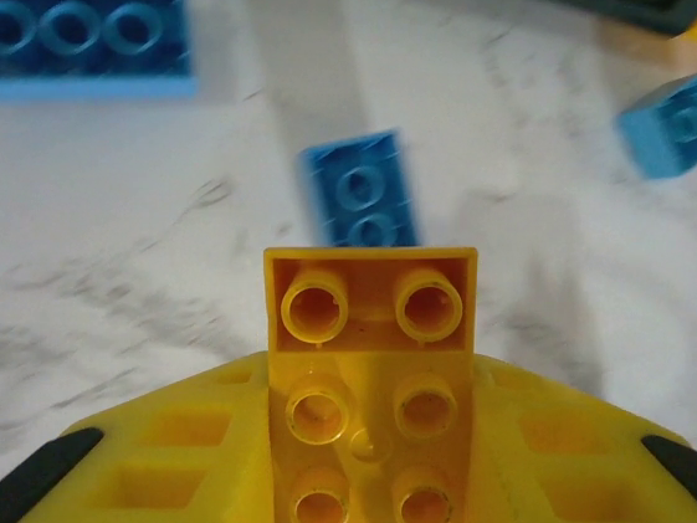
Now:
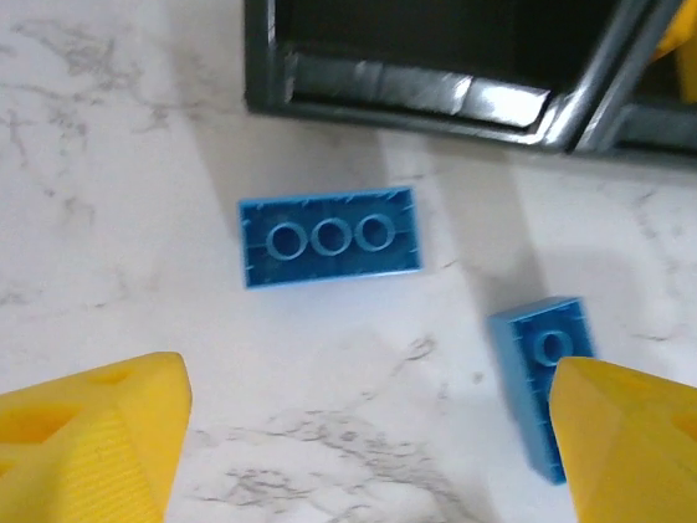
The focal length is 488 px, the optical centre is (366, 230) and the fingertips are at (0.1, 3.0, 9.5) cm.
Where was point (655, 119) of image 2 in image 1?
out of view
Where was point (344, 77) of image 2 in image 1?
out of view
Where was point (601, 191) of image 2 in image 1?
[446, 27]
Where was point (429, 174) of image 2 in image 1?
out of view
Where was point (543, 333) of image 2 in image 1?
[349, 171]
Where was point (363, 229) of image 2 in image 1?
[117, 25]
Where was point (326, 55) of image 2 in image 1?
out of view
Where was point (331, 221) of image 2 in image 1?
[70, 9]
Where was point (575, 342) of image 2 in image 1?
[387, 185]
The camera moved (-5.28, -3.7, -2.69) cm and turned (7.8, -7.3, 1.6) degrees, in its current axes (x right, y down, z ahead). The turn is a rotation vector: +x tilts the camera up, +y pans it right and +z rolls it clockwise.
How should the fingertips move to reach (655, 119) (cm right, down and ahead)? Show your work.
In image 1: out of view, so can't triangulate
Depth by eye ≈ 17.7 cm
Right of the camera = (x - centre x) × depth / focal length = (655 - 366) × 17.7 / 488 = 10.5 cm
Down from the camera = (y - centre y) × depth / focal length = (119 - 230) × 17.7 / 488 = -4.0 cm
From the fingertips = (right, down, depth) - fingertips = (10.5, -4.0, 17.7) - (0.1, 3.0, 9.5) = (10.4, -7.0, 8.2) cm
Between the fingers? no
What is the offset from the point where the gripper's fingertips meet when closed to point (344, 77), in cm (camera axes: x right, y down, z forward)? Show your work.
In image 1: out of view, so can't triangulate
Depth by eye ≈ 16.4 cm
Right of the camera = (x - centre x) × depth / focal length = (344 - 366) × 16.4 / 488 = -0.7 cm
Down from the camera = (y - centre y) × depth / focal length = (77 - 230) × 16.4 / 488 = -5.1 cm
From the fingertips = (right, down, depth) - fingertips = (-0.7, -5.1, 16.4) - (0.1, 3.0, 9.5) = (-0.8, -8.1, 6.9) cm
Between the fingers? no
